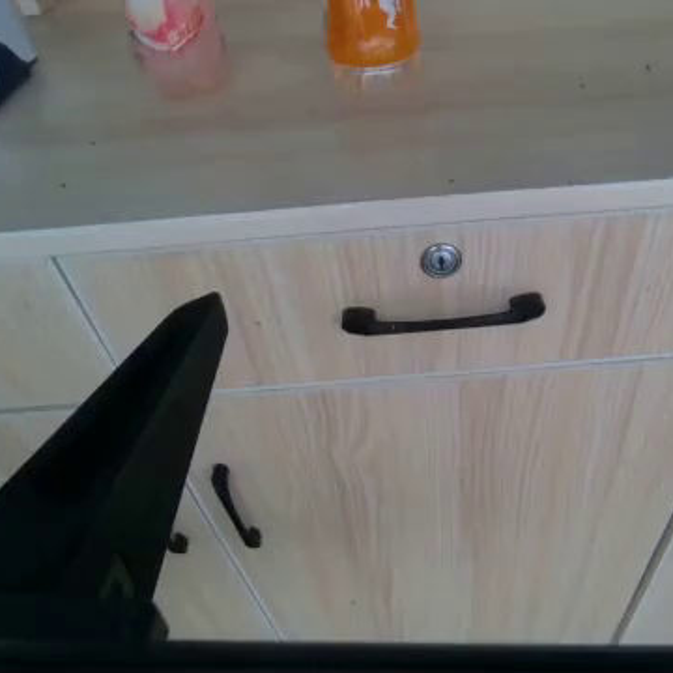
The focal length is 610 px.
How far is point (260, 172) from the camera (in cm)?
37.1
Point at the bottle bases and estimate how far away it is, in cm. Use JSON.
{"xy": [372, 30], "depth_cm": 40.5}
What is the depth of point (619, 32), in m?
0.486
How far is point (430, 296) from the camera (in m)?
0.377
